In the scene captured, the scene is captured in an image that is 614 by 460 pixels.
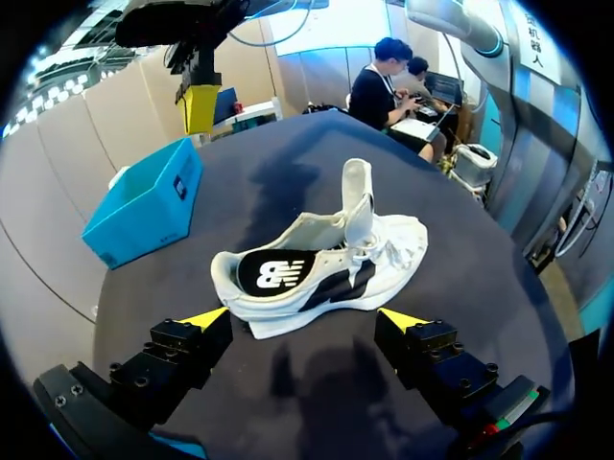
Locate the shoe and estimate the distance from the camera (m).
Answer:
(326, 264), 0.186 m

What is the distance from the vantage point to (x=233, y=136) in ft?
2.728

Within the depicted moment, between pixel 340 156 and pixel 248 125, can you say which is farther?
pixel 248 125

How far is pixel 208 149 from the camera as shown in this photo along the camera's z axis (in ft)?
2.571

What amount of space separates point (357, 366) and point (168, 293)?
1.101 ft

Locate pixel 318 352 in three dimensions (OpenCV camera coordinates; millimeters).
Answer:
(17, 144, 220)

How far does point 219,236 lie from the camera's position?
1.257 feet

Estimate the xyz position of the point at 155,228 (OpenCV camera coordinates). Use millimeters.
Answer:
(-321, -14, 352)

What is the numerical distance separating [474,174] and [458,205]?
50.26 inches

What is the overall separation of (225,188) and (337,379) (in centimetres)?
49.8

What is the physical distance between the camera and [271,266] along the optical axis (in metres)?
0.219

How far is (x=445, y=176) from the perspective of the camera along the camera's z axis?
41.2 centimetres

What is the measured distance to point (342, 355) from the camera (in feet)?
0.697

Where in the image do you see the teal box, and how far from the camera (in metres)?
(145, 205), 0.308 metres

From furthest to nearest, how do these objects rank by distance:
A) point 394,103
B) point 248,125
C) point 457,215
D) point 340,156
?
point 248,125 → point 394,103 → point 340,156 → point 457,215

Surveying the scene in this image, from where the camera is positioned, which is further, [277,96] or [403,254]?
[277,96]

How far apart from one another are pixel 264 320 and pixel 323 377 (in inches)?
3.95

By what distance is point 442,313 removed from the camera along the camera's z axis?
8.54 inches

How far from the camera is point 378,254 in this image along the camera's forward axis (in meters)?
0.218
